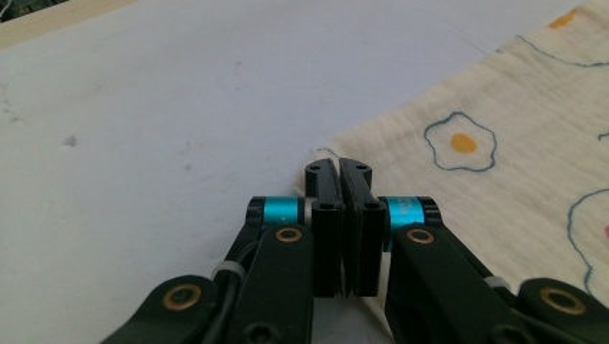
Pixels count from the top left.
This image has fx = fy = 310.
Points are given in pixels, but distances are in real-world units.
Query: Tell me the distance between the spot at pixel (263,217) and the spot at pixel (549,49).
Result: 16.8 centimetres
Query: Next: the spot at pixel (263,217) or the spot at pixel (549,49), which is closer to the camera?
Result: the spot at pixel (263,217)
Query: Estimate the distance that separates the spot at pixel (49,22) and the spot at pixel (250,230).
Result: 20.8 centimetres
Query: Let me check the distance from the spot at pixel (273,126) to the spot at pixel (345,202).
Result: 6.5 centimetres
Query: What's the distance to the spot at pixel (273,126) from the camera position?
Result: 13.8 centimetres
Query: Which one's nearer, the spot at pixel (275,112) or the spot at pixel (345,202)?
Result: the spot at pixel (345,202)
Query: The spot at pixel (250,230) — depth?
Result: 8.0 centimetres
